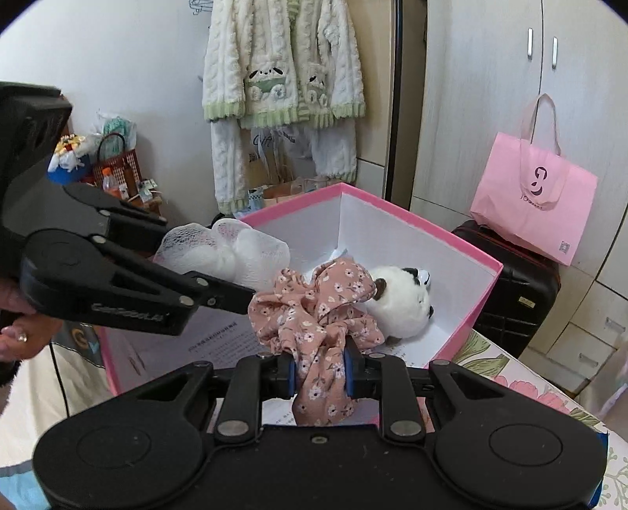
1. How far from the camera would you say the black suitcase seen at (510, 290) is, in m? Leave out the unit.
0.627
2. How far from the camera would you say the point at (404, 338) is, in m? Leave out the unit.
0.290
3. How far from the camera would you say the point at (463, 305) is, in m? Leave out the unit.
0.264
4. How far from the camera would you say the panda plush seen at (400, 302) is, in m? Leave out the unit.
0.249
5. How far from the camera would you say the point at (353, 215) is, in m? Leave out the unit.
0.339
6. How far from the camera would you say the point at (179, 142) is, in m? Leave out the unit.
1.204
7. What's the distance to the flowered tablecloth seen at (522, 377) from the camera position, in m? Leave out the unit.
0.248
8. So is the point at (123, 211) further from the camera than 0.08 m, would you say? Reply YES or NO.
YES
